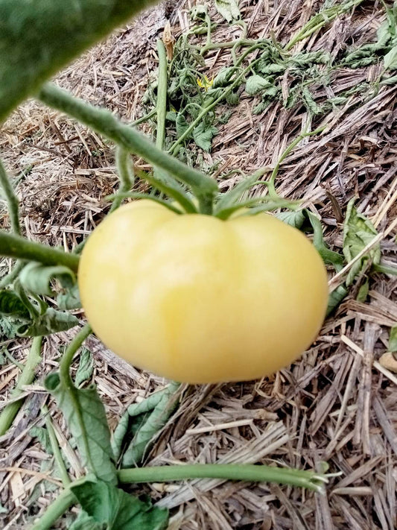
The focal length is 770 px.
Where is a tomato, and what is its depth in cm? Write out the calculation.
Location: (201, 291)
Opposite edges: (78, 276), (324, 309)
Size in the image = sqrt((324 - 78)^2 + (309 - 276)^2) = 248 px
Real size ≈ 8.7 cm
Depth = focal length * real size / size in the image = 770 * 8.7 / 248 = 27.0 cm
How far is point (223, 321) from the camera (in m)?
0.266
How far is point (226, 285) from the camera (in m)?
0.266
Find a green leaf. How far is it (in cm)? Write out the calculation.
Location: (86, 426)
Opposite edges: (57, 373), (115, 483)
Size in the image = sqrt((115 - 57)^2 + (483 - 373)^2) = 124 px
Real size ≈ 5.5 cm
Depth = focal length * real size / size in the image = 770 * 5.5 / 124 = 34.2 cm
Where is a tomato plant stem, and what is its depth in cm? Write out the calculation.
Location: (225, 474)
Opposite edges: (118, 472), (325, 477)
Size in the image = sqrt((325 - 118)^2 + (477 - 472)^2) = 207 px
Real size ≈ 9.0 cm
Depth = focal length * real size / size in the image = 770 * 9.0 / 207 = 33.5 cm
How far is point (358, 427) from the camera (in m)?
0.335
